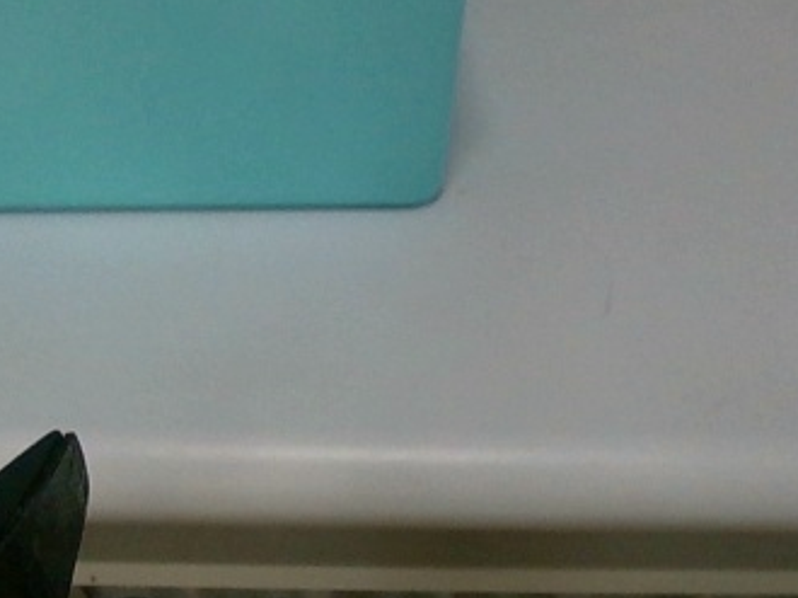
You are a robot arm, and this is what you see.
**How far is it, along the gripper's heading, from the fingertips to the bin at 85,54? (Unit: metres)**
0.200 m

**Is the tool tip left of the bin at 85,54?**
no

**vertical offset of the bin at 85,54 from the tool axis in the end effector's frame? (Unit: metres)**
0.028 m down

